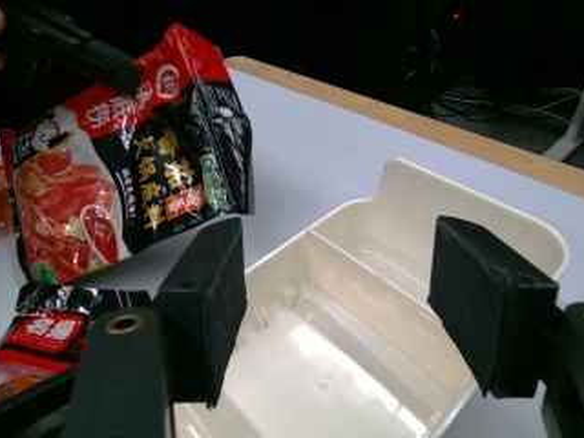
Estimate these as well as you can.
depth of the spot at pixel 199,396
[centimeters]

Approx. 7.2cm.

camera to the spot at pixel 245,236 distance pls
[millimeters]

Approx. 351mm.

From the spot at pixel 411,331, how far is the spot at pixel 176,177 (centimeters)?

Approx. 19.2cm.

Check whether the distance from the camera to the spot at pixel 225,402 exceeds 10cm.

Yes.

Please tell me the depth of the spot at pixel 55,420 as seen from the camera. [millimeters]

Approx. 62mm.

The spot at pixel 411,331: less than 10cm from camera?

No.

